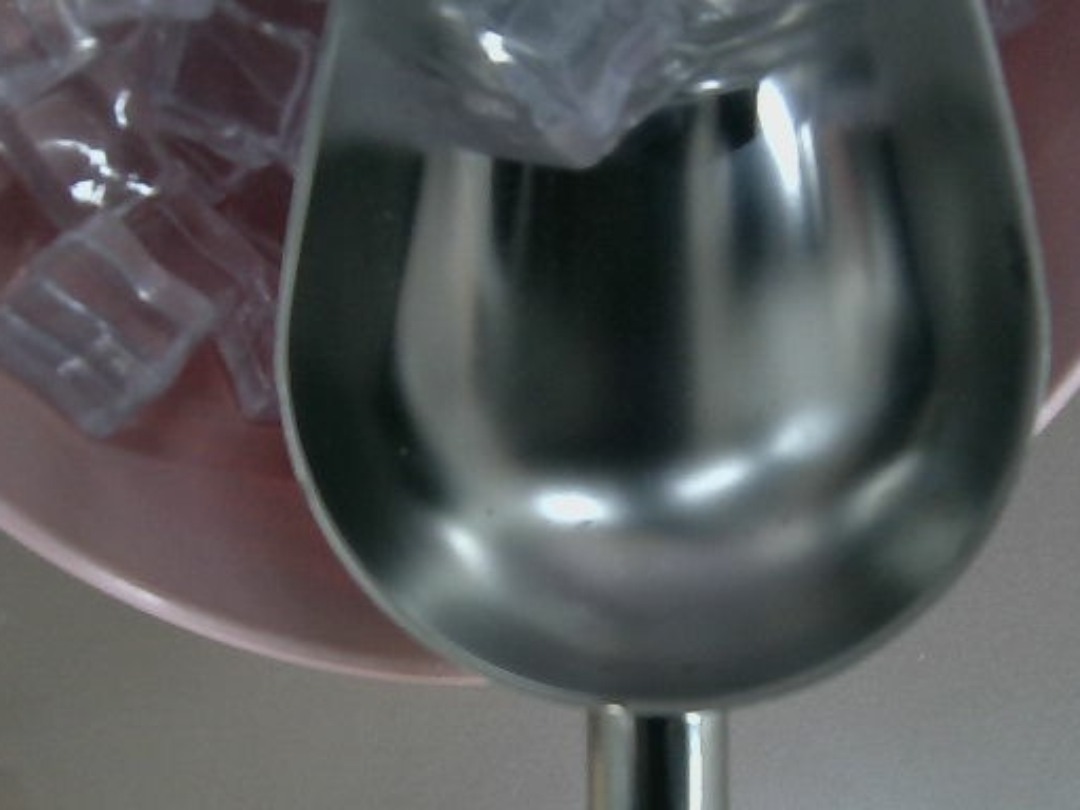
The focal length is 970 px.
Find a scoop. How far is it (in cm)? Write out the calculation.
Pixel: (654, 425)
Edge pixels: (299, 476), (1014, 471)
Apparent span = sqrt((1014 - 299)^2 + (476 - 471)^2) = 715 px
Actual span: about 9.4 cm
Distance = focal length * actual span / apparent span = 970 * 9.4 / 715 = 12.8 cm
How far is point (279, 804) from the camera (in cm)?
26.0
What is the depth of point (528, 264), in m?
0.14
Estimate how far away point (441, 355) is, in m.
0.14
